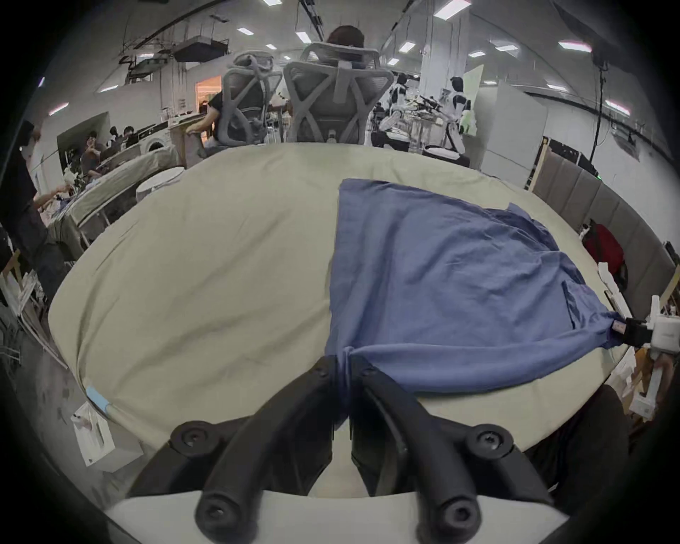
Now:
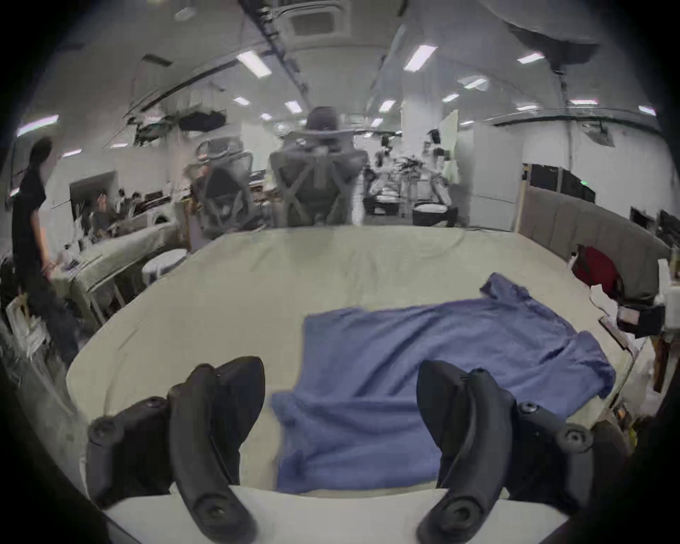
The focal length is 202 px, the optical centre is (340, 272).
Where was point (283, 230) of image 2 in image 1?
[294, 144]
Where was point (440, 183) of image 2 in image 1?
[456, 130]
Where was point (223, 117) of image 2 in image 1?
[225, 46]
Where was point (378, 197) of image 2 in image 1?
[388, 133]
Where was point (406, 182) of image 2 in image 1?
[418, 124]
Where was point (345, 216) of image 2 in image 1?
[358, 139]
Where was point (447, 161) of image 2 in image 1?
[467, 110]
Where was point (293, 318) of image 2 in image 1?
[314, 208]
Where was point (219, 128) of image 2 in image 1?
[218, 57]
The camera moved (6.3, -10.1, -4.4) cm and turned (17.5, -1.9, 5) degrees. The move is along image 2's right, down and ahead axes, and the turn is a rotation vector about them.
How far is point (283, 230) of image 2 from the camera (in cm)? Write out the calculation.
In image 1: (294, 144)
Lens distortion: too large to triangulate
Depth by eye: about 108.4 cm
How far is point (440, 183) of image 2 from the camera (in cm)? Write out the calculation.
In image 1: (456, 130)
Lens distortion: too large to triangulate
Depth by eye: about 266.1 cm
